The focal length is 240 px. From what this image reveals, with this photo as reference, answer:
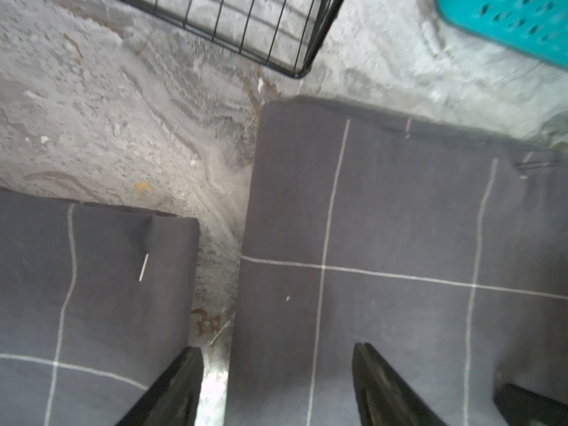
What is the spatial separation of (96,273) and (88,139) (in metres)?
0.062

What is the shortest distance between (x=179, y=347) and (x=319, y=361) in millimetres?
70

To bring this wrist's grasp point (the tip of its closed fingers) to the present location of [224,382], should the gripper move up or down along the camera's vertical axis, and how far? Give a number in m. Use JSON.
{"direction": "down", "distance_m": 0.029}

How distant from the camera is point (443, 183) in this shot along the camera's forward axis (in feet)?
0.448

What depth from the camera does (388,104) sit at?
137mm

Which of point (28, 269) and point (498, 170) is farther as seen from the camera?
point (498, 170)

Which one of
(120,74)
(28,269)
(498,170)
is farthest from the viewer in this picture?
(498,170)

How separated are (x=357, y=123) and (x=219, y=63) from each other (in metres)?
0.080

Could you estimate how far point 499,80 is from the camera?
14.6 centimetres

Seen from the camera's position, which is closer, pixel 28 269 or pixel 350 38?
pixel 28 269

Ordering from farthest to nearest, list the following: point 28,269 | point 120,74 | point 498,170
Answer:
1. point 498,170
2. point 120,74
3. point 28,269

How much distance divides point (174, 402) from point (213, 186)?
0.085 meters

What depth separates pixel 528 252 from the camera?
0.140m

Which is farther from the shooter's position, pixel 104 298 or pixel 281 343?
pixel 281 343

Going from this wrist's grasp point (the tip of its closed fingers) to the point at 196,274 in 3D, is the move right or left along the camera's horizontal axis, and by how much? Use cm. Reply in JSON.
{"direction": "left", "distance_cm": 4.3}

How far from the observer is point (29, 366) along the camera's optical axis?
0.317ft

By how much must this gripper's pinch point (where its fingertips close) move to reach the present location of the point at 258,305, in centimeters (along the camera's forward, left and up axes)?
(2.5, 1.1, 0.8)

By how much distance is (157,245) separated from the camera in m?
0.105

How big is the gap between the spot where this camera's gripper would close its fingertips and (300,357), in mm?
34

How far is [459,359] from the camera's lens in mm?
135

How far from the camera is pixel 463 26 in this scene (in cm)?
13.8

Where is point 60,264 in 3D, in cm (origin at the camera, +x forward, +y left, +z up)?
(10.0, 9.6, -2.1)

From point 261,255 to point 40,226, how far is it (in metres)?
0.095

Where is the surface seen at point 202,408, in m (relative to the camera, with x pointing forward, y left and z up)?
(0.117, 0.040, -0.091)

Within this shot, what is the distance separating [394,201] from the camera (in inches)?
5.22

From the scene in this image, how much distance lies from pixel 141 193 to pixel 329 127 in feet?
0.337

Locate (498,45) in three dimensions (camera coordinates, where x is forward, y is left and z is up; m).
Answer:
(0.147, -0.130, 0.095)
